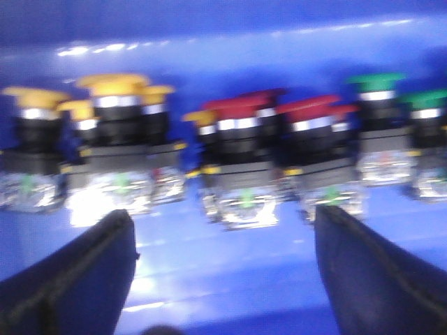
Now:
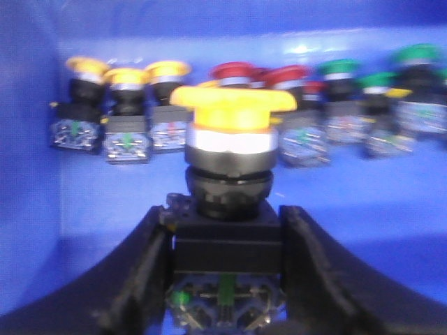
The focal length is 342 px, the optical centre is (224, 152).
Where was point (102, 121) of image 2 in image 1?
[63, 171]
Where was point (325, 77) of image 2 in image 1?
[360, 97]
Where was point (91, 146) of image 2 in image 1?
[51, 206]
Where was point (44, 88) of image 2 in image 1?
out of view
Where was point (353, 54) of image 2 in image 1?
[395, 55]
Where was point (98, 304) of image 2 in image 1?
on the gripper
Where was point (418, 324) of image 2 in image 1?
on the gripper
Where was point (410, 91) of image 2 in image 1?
out of view
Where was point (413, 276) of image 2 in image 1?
out of view
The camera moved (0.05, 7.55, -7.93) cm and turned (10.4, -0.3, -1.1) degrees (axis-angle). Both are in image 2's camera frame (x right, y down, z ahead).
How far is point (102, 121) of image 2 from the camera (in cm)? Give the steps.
Same point in image 1: (63, 171)
Lens distortion: small
With the camera's turn undone = (63, 171) rotated by (-10.4, 0.3, 1.1) degrees = (60, 231)
Disparity in y = 231 - 121 = 110 px
Pixels from centre = 231 - 152 = 79 px
Depth = (focal length * move down - pixels from centre * move ahead) / disparity = (342 * 7.55 - 79 * (-7.93)) / 110 = (2582.1 - (-626.47)) / 110 = 3208.57 / 110 = 29.2 cm
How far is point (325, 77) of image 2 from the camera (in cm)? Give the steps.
Same point in image 1: (360, 97)
Lens distortion: small
With the camera's turn undone = (360, 97) rotated by (-10.4, 0.3, 1.1) degrees = (361, 162)
Disparity in y = 162 - 77 = 85 px
Pixels from centre = 162 - 152 = 10 px
Depth = (focal length * move down - pixels from centre * move ahead) / disparity = (342 * 7.55 - 10 * (-7.93)) / 85 = (2582.1 - (-79.3)) / 85 = 2661.4 / 85 = 31.3 cm
